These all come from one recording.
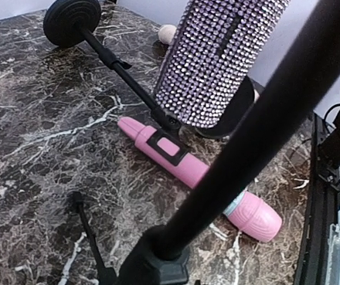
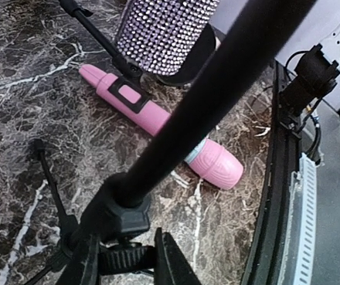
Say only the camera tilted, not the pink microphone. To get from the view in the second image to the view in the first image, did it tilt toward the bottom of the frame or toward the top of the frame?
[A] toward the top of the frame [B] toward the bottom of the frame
[A]
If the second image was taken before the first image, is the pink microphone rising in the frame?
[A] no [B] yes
[A]
